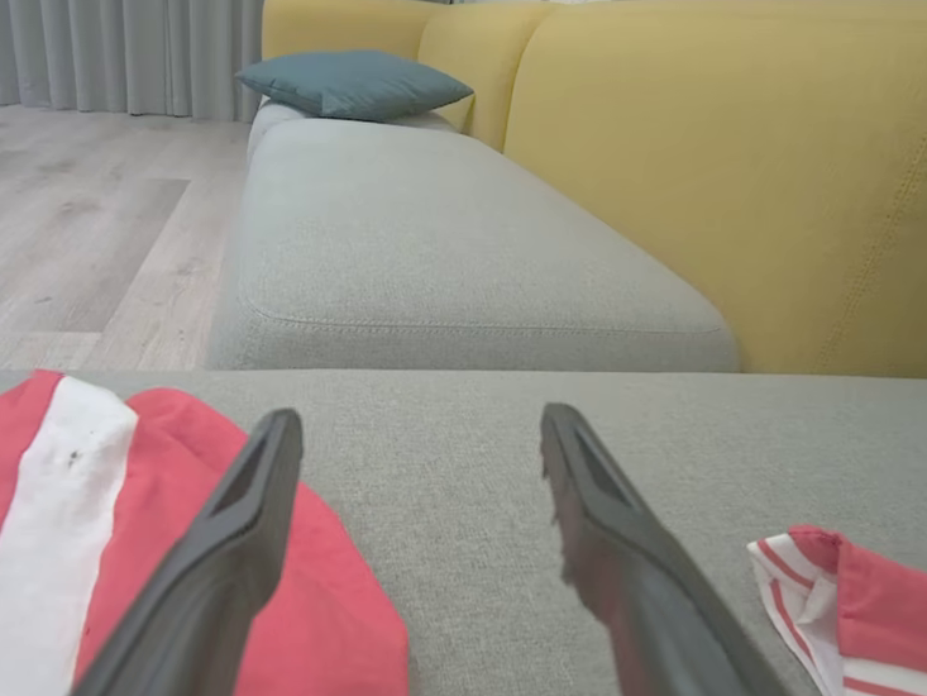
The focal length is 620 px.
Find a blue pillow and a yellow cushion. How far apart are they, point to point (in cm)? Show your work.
Blue pillow: pixel (335, 84), depth ≈ 152.6 cm
Yellow cushion: pixel (858, 153), depth ≈ 58.5 cm
Offset in the image plane ≈ 80.8 cm
Depth offset = 152.6 − 58.5 = 94.1 cm
Distance = √(offset in the image plane² + depth offset²) = √(80.8² + 94.1²) = 124.0 cm
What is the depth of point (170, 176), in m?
2.241
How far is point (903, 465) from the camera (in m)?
0.363
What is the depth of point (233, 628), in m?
0.074
